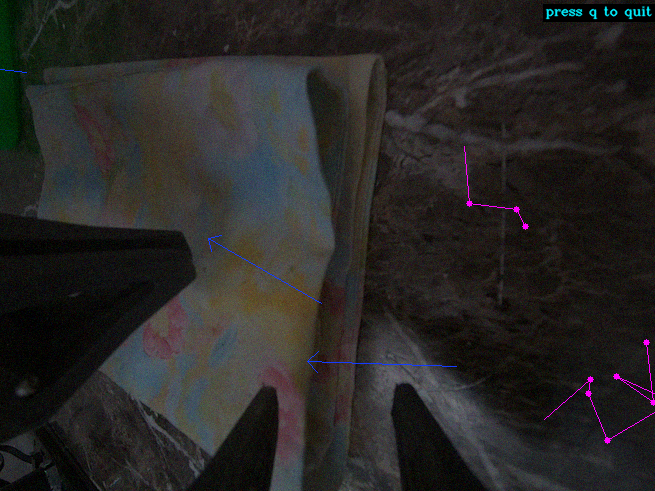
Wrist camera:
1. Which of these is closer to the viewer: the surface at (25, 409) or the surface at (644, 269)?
surface at (644, 269)
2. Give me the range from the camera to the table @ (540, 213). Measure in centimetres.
8.7
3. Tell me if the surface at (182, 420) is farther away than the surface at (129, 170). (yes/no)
no
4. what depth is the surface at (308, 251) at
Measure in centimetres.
11.2
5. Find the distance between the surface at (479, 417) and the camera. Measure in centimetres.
10.2
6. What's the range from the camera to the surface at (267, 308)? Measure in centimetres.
12.0
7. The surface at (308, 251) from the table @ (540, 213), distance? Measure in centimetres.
8.1
